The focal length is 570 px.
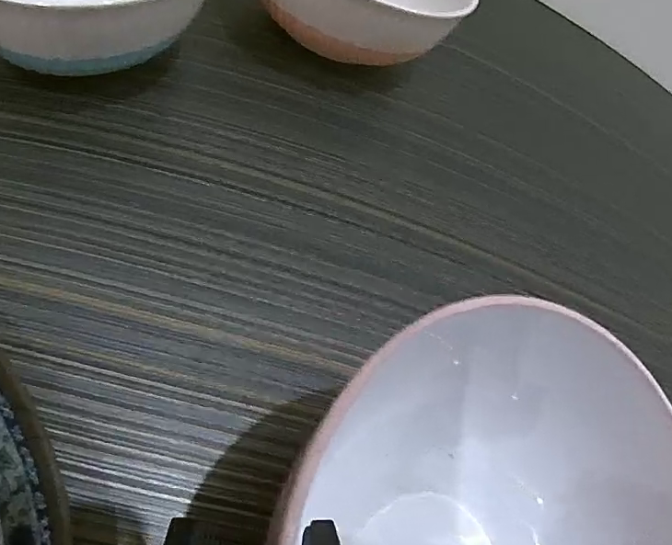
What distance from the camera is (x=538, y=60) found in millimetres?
372

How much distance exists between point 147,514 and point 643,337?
0.841 ft

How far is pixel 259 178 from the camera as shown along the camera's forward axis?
22.4 centimetres

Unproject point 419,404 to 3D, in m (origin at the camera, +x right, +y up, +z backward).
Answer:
(0.025, -0.038, -0.161)

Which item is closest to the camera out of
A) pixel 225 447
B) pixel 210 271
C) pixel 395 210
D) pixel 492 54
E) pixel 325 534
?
pixel 325 534

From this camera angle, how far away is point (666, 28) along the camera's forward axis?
422 mm

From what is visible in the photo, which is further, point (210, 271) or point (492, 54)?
point (492, 54)

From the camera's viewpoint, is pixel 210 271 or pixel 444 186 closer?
pixel 210 271

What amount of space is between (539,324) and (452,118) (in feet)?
0.549

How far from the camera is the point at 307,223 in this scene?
0.726ft

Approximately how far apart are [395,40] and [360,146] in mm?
52

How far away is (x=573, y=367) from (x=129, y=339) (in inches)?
5.51

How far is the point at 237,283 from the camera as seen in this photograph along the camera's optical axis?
0.649 feet

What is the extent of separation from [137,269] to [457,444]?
0.120 meters

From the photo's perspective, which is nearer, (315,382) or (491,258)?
(315,382)

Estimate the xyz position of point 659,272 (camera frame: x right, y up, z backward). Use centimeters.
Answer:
(19.8, 0.9, -30.9)

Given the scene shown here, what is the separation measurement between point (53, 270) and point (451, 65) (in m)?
0.248

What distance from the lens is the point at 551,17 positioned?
429mm

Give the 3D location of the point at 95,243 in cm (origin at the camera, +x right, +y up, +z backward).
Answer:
(-8.2, 1.2, -18.5)

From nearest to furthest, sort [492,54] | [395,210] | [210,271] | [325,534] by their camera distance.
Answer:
[325,534]
[210,271]
[395,210]
[492,54]

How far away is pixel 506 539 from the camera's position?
6.94 inches

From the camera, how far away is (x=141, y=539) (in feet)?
0.478

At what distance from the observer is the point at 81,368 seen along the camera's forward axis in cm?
16.4
